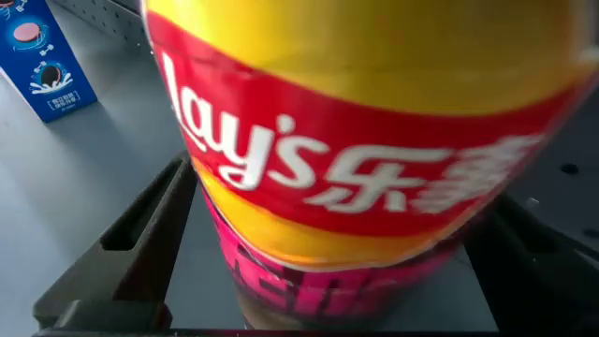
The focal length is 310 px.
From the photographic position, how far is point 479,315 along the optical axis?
18.6cm

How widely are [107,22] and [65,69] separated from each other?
0.487 ft

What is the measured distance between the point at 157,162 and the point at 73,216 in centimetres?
7.3

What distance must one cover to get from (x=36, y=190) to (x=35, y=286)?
8.6 cm

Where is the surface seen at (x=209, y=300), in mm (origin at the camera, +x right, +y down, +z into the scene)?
(-55, 83, 191)

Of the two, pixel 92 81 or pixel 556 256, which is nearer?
pixel 556 256

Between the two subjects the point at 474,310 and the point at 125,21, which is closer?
the point at 474,310

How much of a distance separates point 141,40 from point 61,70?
0.340 ft

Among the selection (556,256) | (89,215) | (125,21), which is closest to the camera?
(556,256)

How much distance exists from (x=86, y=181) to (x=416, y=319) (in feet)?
0.871

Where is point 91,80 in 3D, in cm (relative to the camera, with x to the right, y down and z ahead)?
(-23.1, -9.7, 34.2)

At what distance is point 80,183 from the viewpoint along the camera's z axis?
9.76 inches

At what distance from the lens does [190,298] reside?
0.627 ft

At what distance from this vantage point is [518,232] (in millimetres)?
84

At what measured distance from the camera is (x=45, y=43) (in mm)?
248

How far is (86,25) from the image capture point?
1.394ft

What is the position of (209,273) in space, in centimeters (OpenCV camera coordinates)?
(-5.9, 7.0, 20.2)

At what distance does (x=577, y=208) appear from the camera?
0.150 meters

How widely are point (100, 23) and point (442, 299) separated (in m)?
0.484

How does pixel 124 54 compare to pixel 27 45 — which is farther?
pixel 124 54

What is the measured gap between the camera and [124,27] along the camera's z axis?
1.178ft

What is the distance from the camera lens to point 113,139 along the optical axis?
28.4 cm

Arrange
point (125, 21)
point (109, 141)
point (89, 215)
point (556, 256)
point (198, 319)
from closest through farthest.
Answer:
point (556, 256) < point (198, 319) < point (89, 215) < point (109, 141) < point (125, 21)
